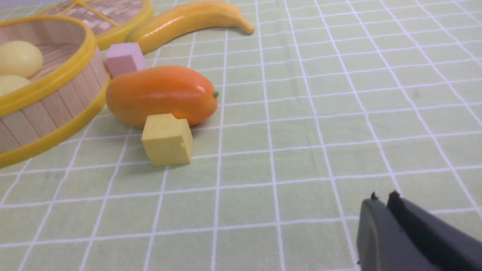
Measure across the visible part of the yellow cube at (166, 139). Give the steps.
Physical size: about 4.5 cm
Opposite edges: (164, 114), (169, 165)
Size in pixels = sqrt((169 - 164)^2 + (165 - 114)^2) = 51 px
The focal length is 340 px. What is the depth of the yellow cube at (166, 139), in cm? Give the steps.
Distance = focal length * physical size / size in pixels = 340 * 4.5 / 51 = 30.0 cm
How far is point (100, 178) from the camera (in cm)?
30.4
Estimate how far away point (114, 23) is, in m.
0.485
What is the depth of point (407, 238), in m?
0.088
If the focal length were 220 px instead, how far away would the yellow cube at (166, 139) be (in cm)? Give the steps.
Distance = focal length * physical size / size in pixels = 220 * 4.5 / 51 = 19.4 cm
